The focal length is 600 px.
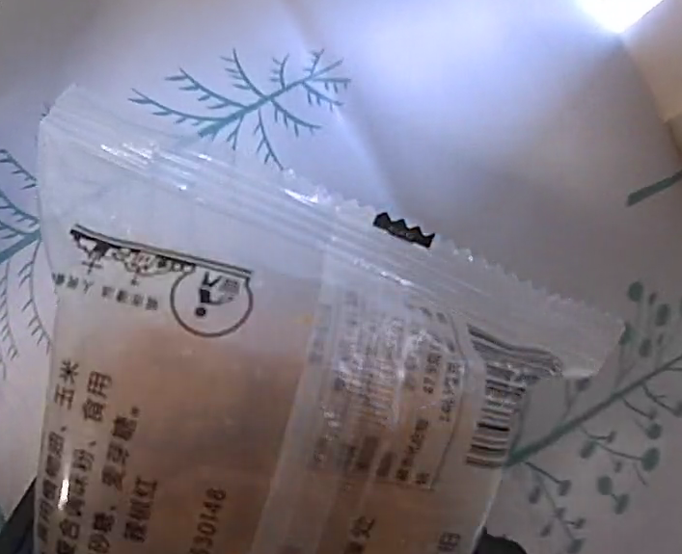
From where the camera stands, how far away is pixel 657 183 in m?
0.137

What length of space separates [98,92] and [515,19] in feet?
0.351

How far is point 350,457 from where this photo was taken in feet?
0.255

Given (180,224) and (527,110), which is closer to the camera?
(180,224)

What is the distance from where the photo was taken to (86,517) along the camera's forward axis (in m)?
0.073

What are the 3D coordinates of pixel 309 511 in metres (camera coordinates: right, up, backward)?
(-0.004, -0.032, -0.077)

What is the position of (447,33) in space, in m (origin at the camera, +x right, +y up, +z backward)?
(0.028, 0.060, -0.135)

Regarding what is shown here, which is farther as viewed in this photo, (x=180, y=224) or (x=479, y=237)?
(x=479, y=237)

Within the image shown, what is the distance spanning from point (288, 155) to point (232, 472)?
3.26 inches

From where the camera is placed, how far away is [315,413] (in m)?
0.077

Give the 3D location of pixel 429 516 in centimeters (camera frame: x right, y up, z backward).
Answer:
(1.4, -3.4, -8.0)

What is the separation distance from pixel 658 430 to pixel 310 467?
0.366 feet

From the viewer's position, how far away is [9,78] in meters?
0.136

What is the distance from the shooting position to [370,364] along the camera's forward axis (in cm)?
7.9

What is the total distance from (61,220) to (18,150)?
0.260ft

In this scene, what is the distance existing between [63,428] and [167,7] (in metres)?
0.111

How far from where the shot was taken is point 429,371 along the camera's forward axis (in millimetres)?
81

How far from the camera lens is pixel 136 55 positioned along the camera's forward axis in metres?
0.136

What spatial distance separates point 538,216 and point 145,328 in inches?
3.93

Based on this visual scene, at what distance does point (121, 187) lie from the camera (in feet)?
0.269

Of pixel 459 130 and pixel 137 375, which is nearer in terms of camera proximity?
pixel 137 375
